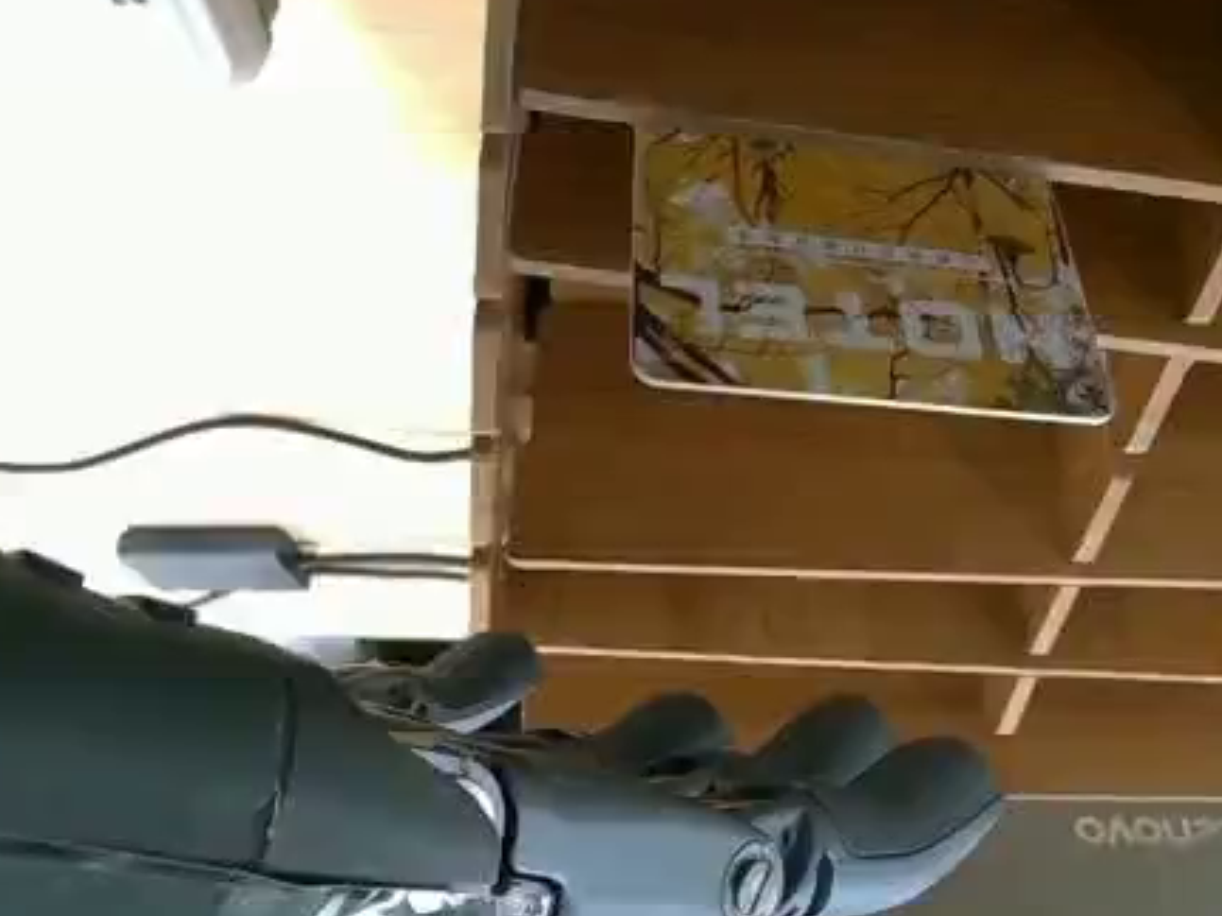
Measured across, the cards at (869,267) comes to 2.1 in.
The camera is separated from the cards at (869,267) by 5.6 in.
